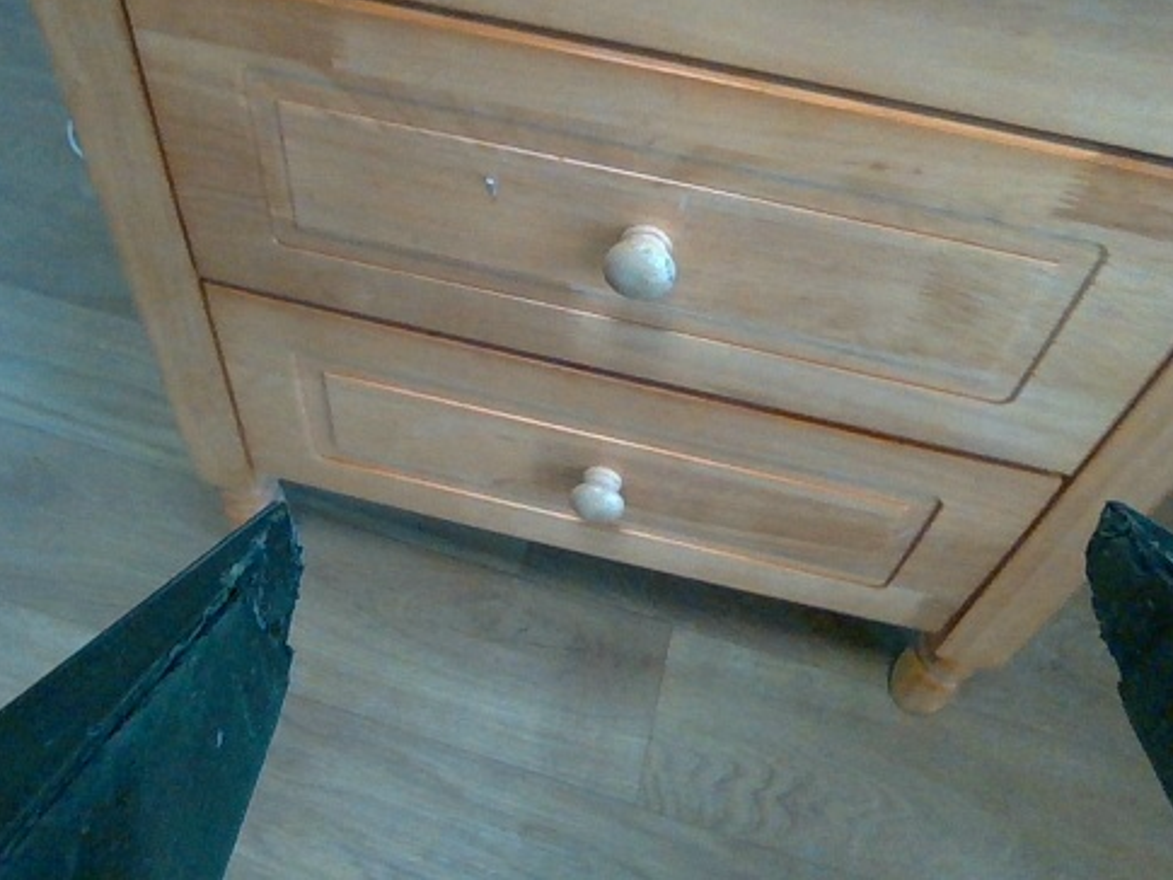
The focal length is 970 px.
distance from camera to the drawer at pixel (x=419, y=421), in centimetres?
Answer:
45
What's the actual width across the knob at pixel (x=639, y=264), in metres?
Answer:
0.02
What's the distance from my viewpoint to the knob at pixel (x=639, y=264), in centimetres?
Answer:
33
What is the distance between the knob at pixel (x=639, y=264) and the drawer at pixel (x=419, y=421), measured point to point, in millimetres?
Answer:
171
